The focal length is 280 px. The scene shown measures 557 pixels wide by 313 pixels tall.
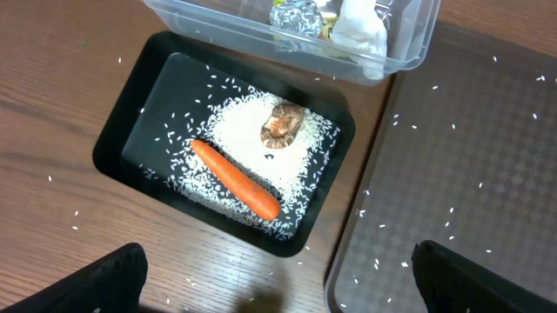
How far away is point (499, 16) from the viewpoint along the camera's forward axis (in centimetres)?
37.6

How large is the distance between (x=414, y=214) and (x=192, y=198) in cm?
28.3

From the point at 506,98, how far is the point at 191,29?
41.0 cm

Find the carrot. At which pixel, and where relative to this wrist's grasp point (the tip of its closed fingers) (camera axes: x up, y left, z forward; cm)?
[235,180], offset (0.6, 5.4, 24.6)

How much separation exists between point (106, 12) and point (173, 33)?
0.104 metres

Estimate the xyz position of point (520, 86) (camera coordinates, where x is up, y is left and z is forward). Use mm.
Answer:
(93, -314, 367)

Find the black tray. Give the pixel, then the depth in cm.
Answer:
(130, 122), 36.2 cm

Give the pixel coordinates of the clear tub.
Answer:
[409,52]

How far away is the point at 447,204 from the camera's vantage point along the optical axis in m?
0.358

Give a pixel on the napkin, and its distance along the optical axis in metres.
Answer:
(359, 30), 0.345 metres

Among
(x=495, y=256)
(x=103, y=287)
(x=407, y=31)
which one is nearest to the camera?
(x=103, y=287)

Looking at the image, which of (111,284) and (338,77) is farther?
(338,77)

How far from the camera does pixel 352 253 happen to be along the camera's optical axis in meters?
0.355

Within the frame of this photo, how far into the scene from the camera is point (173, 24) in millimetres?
341

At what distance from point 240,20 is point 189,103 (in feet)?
0.447

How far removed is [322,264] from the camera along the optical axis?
1.168 feet

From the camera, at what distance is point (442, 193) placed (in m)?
0.359

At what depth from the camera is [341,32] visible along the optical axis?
34.7 cm

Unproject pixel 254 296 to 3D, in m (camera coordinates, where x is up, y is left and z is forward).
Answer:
(-0.175, 0.033, 0.354)

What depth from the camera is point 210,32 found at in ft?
1.081

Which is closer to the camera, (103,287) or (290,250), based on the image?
(103,287)
